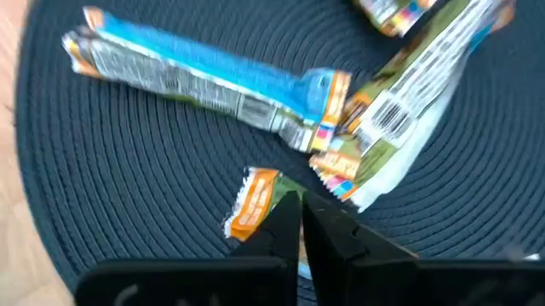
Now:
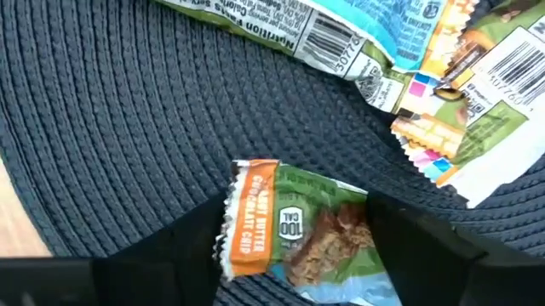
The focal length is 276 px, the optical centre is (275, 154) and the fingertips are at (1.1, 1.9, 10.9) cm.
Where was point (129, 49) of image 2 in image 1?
[124, 121]
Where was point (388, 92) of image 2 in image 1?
[303, 137]
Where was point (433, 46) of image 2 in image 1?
[329, 106]
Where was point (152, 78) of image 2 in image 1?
[140, 139]
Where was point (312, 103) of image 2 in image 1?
[255, 149]
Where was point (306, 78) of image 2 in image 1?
[248, 132]
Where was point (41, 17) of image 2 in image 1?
[64, 105]
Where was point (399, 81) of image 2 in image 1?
[310, 130]
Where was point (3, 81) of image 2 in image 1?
[35, 148]
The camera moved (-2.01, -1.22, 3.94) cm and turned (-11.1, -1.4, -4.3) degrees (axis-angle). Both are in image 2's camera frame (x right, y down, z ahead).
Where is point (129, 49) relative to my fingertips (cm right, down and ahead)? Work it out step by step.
Match in image 1: (124, 121)
Lens distortion: small
Corrected for the turn = (124, 121) rotated by (11.1, 1.4, 4.3) degrees = (131, 54)
Parallax in y = 54 - 49 = 5 px, too small to triangulate
Depth ≈ 9.7 cm
Right of the camera = (x - centre x) * depth / focal length = (129 - 275) * 9.7 / 276 = -5.1 cm
Down from the camera = (y - centre y) * depth / focal length = (49 - 154) * 9.7 / 276 = -3.7 cm
From the fingertips = (right, down, depth) - fingertips = (-5.1, -3.7, 9.7) - (1.1, 1.9, 10.9) = (-6.2, -5.6, -1.2) cm
Between the fingers? no
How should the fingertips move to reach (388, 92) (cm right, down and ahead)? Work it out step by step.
Match in image 1: (303, 137)
Lens distortion: small
Corrected for the turn = (303, 137) rotated by (11.1, 1.4, 4.3) degrees = (314, 84)
Parallax in x = 314 - 388 = -74 px
Pixels from centre = 314 - 275 = 39 px
Depth = (focal length * move right - pixels from centre * move ahead) / parallax = (276 * (-2.01) - 39 * 3.94) / (-74) = (-554.76 - 153.66) / (-74) = -708.42 / (-74) = 9.6 cm
Right of the camera = (x - centre x) * depth / focal length = (388 - 275) * 9.6 / 276 = 3.9 cm
Down from the camera = (y - centre y) * depth / focal length = (92 - 154) * 9.6 / 276 = -2.2 cm
From the fingertips = (right, down, depth) - fingertips = (3.9, -2.2, 9.6) - (1.1, 1.9, 10.9) = (2.8, -4.1, -1.3) cm
Between the fingers? no
